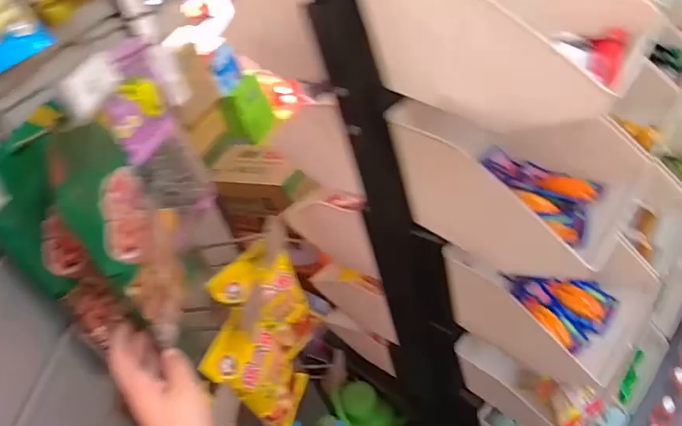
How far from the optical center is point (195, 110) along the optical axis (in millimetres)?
1473

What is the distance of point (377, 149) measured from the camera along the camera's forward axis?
0.578 metres

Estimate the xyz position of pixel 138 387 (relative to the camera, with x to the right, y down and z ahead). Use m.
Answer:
(-0.142, 0.125, 0.306)

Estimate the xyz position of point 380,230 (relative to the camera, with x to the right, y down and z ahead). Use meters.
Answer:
(0.057, 0.025, 0.703)

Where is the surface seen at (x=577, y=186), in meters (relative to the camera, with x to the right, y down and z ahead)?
(0.321, -0.037, 0.597)

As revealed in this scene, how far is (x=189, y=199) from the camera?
59.1 cm

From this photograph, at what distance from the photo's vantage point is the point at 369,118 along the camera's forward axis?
55.6 centimetres

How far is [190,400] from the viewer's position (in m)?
0.310

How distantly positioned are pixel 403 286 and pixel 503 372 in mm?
233

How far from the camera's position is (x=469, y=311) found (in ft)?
2.258

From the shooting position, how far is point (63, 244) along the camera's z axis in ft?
1.211

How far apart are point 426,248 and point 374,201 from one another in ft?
0.319

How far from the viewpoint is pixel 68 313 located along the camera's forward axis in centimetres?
37.6

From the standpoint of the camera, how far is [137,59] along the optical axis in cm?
52.7
